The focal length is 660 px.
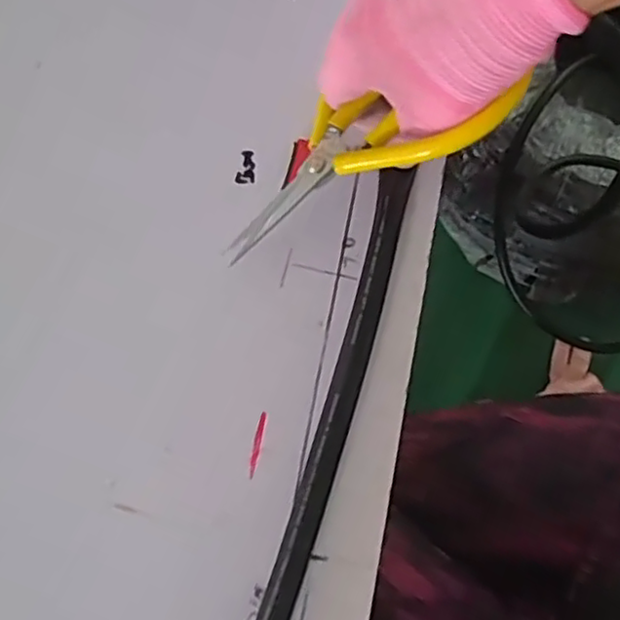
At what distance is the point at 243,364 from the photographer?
1.848 feet

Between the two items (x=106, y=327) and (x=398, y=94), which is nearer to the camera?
(x=398, y=94)

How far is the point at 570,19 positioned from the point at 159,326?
42.1 cm

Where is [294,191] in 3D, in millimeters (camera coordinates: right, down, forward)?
(-7, -56, 308)

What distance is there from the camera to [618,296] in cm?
99.0

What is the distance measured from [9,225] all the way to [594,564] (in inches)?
19.14

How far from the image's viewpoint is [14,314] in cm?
53.1

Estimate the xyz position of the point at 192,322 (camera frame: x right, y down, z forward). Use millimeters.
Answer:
(-99, 9, 574)

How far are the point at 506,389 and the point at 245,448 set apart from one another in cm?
70.4

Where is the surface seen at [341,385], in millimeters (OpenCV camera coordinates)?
(15, 33, 307)

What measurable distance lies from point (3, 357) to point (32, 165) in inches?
6.41

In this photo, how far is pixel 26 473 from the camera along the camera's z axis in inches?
18.50

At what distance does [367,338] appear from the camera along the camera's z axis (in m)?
0.31

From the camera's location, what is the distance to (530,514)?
0.42m

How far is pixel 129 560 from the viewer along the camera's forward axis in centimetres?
45.2

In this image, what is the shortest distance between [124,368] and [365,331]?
0.948ft

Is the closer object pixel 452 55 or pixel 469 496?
pixel 452 55

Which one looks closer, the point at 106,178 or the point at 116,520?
the point at 116,520

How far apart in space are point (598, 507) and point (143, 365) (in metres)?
0.34

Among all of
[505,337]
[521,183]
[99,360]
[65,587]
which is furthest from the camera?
[505,337]

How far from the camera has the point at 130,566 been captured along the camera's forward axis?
0.45 metres

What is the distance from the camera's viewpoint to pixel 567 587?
42.9 centimetres

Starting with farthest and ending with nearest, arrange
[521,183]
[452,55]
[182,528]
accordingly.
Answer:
[521,183] → [182,528] → [452,55]
